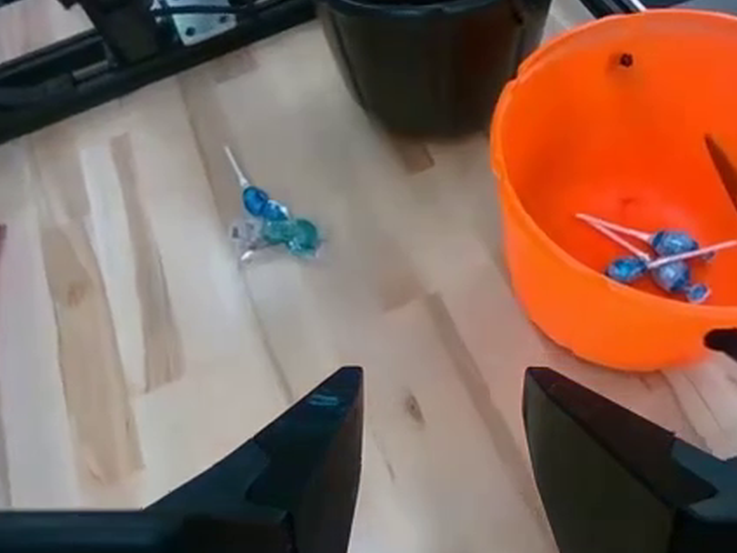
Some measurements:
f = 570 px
[INFO] the orange plastic bucket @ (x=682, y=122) approach depth from the fingertips: 26 cm
[INFO] the orange plastic bucket up/down from approach axis (gripper frame): up: 4 cm
[INFO] TCP lateral offset to the orange plastic bucket: right: 16 cm
